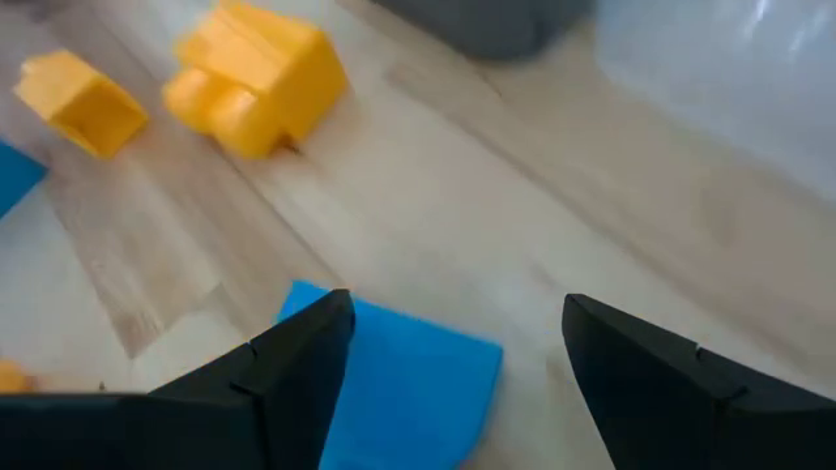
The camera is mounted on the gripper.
Query: Relative to where the hand is now, is the blue block at <21, 170> left or right?
Result: left
Query: If the hand keeps moving straight where it points, how far until the fingertips are level with the blue block at <21, 170>? No need to be exact. Don't use digits.
Result: eleven centimetres
Query: Say the depth of the yellow block at <73, 97>. No need to be exact. Don't use digits.
Result: nineteen centimetres
Query: Which way and how far, horizontally and vertically, to line the fingers up with the yellow block at <73, 97>? No need to be exact. Don't use digits.
Result: left by seventeen centimetres, up by five centimetres
Query: up or down in the picture so the gripper points at the blue block at <21, 170>
Result: up
